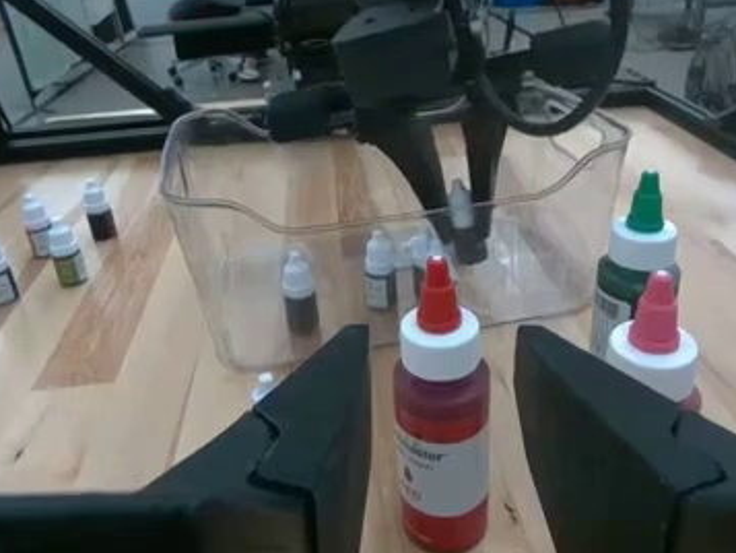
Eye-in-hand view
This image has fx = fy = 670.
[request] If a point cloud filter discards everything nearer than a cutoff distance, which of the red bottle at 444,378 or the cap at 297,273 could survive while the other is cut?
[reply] The cap
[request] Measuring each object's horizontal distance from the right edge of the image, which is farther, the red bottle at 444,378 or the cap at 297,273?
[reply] The cap
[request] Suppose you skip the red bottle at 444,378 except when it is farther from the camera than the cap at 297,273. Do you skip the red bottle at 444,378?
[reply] Yes
